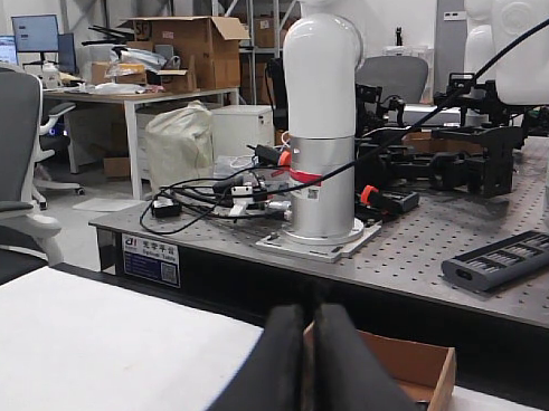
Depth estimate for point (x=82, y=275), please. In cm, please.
87.0

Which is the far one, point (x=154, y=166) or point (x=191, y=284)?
point (x=154, y=166)

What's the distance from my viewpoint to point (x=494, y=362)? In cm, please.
58.2

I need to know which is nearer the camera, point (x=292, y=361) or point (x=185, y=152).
point (x=292, y=361)

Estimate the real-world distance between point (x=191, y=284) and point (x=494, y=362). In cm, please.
42.7

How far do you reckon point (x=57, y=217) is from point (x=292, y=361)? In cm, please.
363.4

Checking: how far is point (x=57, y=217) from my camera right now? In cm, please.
347.4

